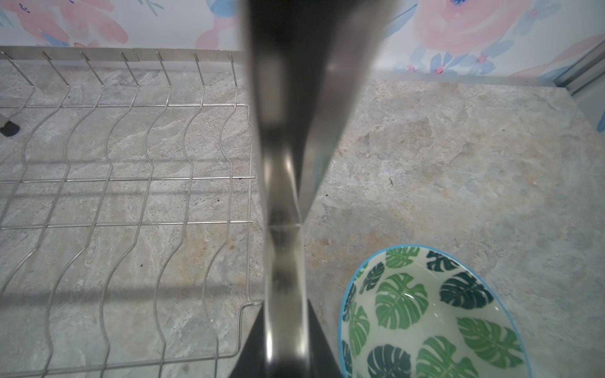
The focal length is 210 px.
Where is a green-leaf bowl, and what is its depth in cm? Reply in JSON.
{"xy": [432, 314], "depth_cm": 18.0}
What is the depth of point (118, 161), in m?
0.240
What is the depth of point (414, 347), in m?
0.174
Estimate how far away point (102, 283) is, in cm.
19.2
